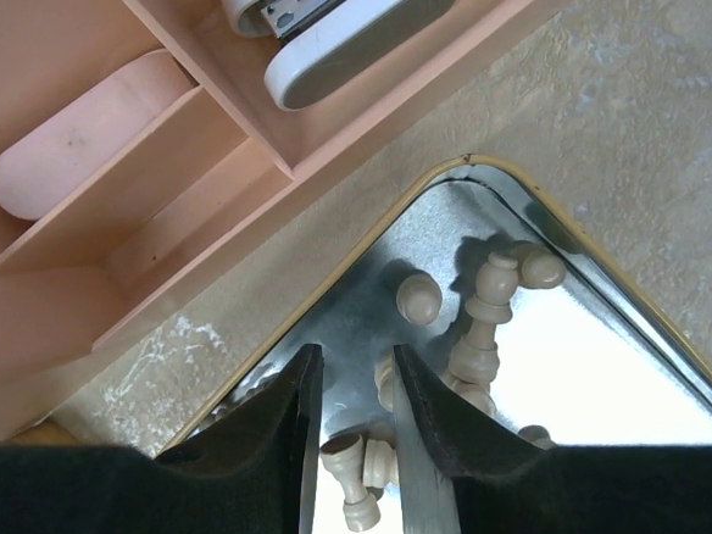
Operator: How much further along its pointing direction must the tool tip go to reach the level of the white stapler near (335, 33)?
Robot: Around 5.3 cm to go.
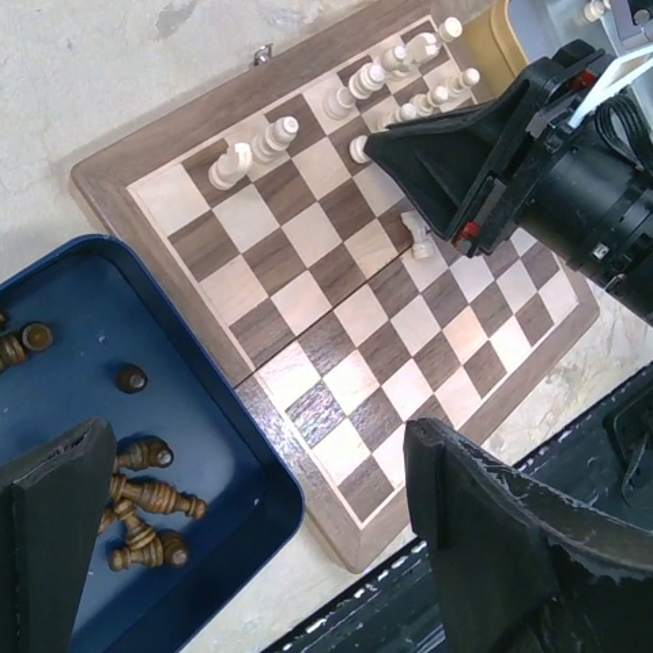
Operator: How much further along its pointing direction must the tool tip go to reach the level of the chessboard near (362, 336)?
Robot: Around 16.3 cm to go.
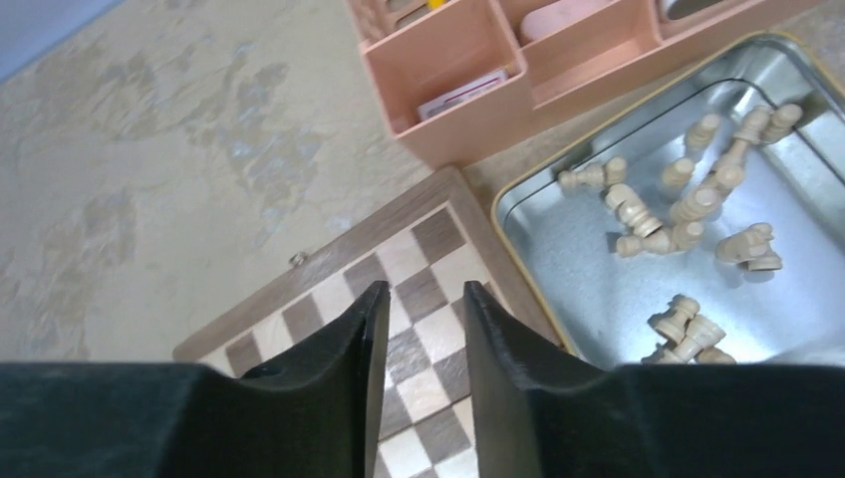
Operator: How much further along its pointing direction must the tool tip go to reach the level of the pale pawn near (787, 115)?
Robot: Around 12.3 cm to go.
